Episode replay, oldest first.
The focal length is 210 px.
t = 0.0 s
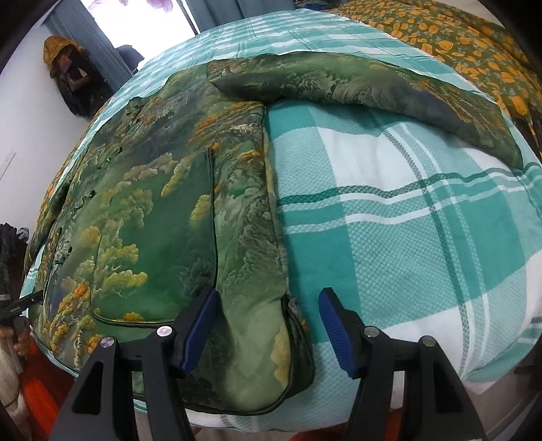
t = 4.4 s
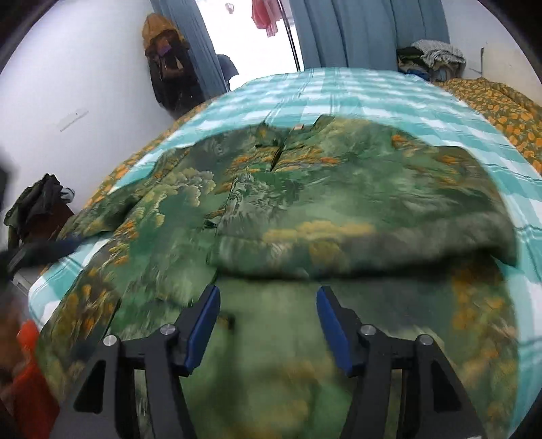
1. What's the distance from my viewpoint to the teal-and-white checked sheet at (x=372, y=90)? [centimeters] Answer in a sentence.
Judging by eye, the teal-and-white checked sheet at (x=372, y=90) is 64 cm from the camera.
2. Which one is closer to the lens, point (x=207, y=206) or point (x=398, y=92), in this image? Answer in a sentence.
In the comparison between point (x=207, y=206) and point (x=398, y=92), the closer to the camera is point (x=207, y=206).
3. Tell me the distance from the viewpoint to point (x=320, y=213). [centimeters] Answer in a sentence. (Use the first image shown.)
Judging by eye, point (x=320, y=213) is 13 cm from the camera.
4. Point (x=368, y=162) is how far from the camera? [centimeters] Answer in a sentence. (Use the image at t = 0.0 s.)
The camera is separated from point (x=368, y=162) by 15 cm.
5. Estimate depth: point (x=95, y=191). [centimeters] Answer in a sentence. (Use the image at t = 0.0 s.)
The distance between the lens and point (x=95, y=191) is 21 cm.
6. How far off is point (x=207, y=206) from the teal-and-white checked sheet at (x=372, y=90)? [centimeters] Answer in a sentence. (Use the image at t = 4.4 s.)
The segment joining the teal-and-white checked sheet at (x=372, y=90) and point (x=207, y=206) has a length of 87 cm.
